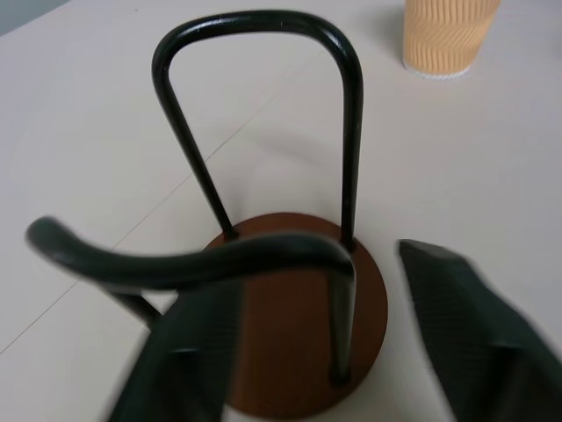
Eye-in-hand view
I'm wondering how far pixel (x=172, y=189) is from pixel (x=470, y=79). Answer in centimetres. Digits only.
25

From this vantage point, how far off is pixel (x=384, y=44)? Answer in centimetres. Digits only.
31

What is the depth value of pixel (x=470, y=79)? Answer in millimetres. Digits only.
274

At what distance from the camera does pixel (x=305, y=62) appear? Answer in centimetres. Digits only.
32

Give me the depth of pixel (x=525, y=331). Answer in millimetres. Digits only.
65

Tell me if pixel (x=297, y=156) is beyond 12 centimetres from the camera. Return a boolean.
true

